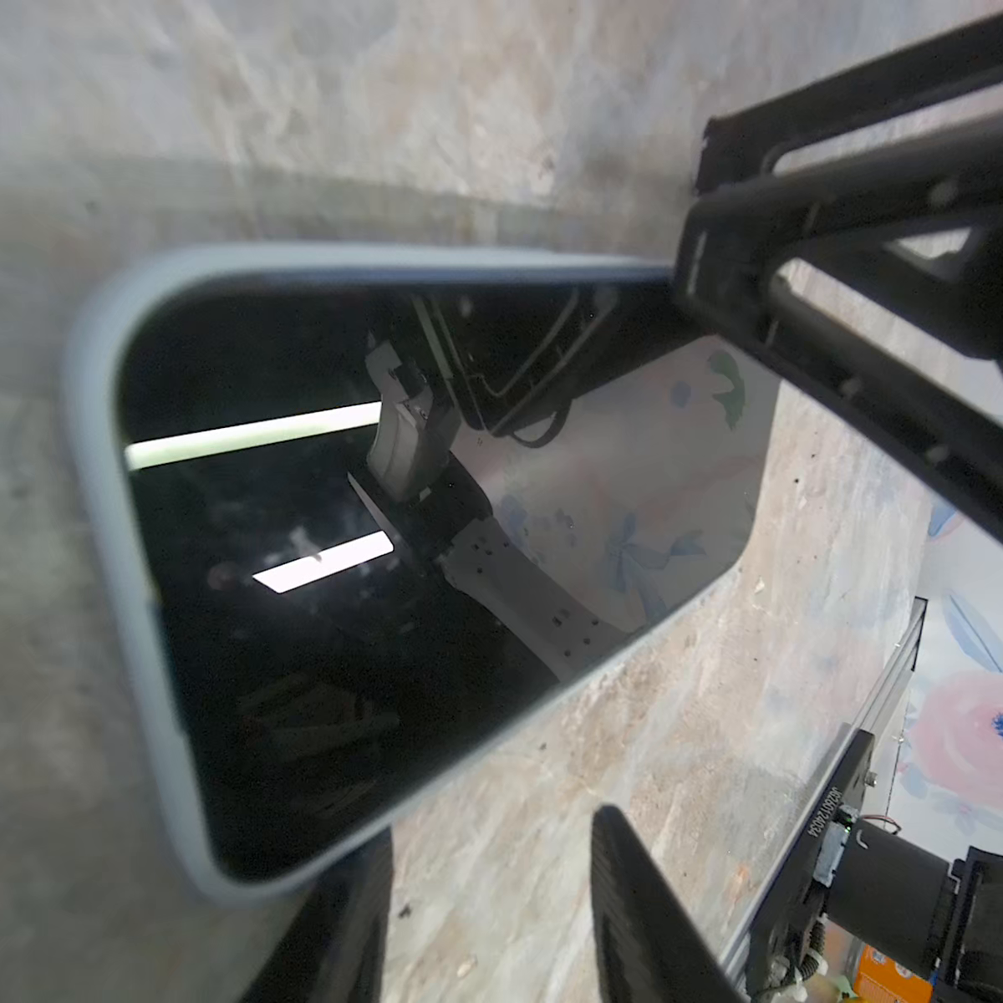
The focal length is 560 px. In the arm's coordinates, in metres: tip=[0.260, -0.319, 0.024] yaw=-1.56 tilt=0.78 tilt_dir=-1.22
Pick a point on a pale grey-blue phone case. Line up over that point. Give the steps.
Pale grey-blue phone case: pixel (121, 521)
Going straight down, the gripper lands at: (428, 791)
Offset right in the picture ≈ -0.043 m
Offset up in the picture ≈ 0.056 m
Picture right, in the arm's axes = (cos(yaw), sin(yaw)) = (cos(-1.56), sin(-1.56)) = (0.011, -1.000)
Picture up, in the arm's axes = (-sin(yaw), cos(yaw)) = (1.000, 0.011)
Move = offset right × picture right + offset up × picture up = -0.043 × (0.011, -1.000) + 0.056 × (1.000, 0.011) = (0.056, 0.044) m
Goal = tip + move = (0.260, -0.319) + (0.056, 0.044) = (0.316, -0.275) m
Distance to move = √(0.056² + 0.044²) = 0.071 m
Lined up to begin with (within 0.02 m)? 0.071 ≥ 0.02, so no
